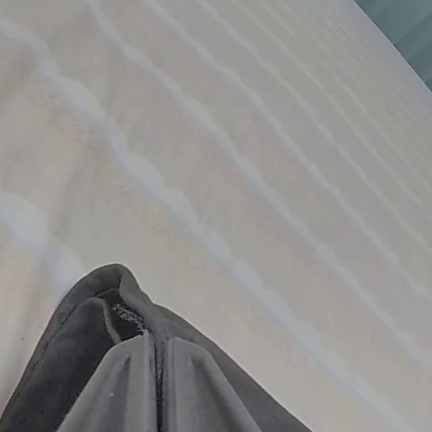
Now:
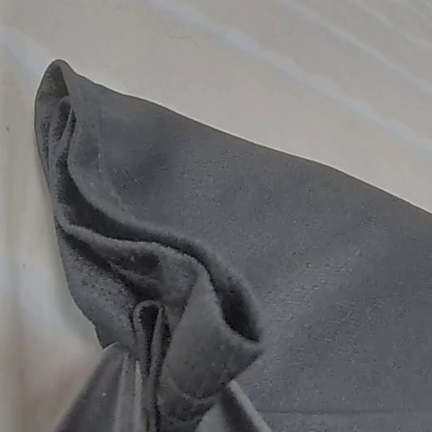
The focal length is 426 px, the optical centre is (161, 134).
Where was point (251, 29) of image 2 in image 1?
[260, 267]
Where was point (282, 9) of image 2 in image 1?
[298, 246]
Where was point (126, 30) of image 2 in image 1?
[150, 252]
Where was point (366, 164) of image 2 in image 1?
[311, 421]
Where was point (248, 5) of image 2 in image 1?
[268, 238]
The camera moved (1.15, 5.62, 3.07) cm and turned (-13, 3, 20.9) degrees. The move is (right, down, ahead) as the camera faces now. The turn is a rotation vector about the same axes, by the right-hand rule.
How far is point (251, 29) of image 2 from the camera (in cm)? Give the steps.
Same point in image 1: (260, 267)
Lens distortion: too large to triangulate
Depth by eye ≈ 22.5 cm
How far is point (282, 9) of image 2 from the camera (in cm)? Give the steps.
Same point in image 1: (298, 246)
Lens distortion: too large to triangulate
Depth by eye ≈ 25.9 cm
